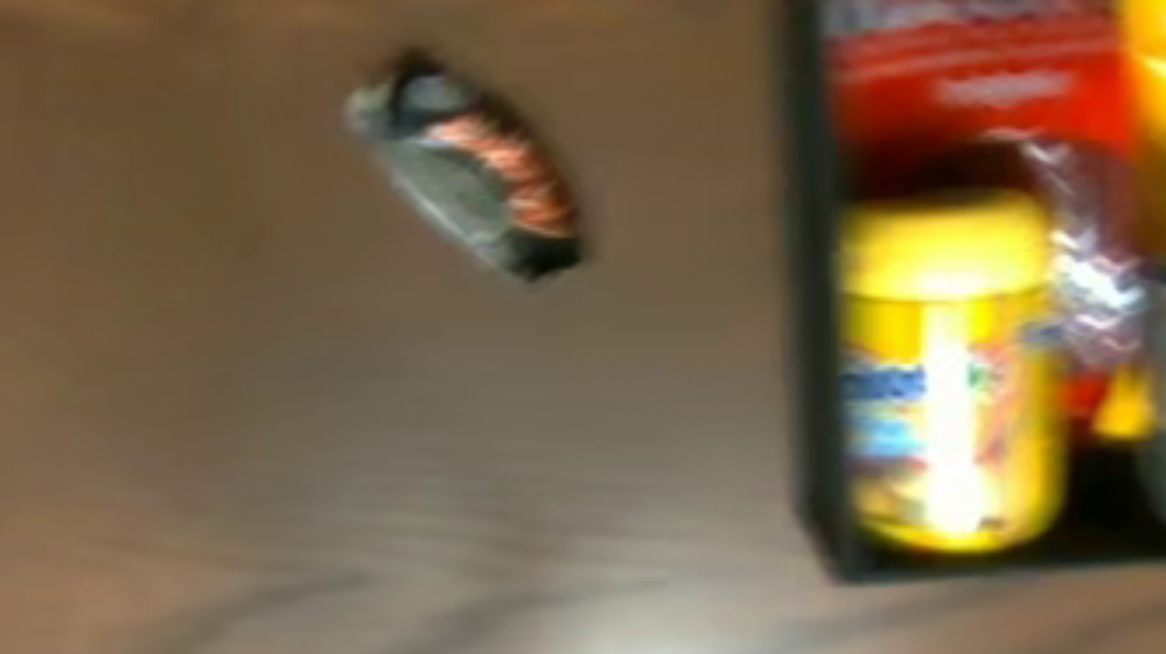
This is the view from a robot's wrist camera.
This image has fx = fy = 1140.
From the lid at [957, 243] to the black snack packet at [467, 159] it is 15 cm.
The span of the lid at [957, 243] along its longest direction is 5 cm.
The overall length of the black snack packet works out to 8 cm.
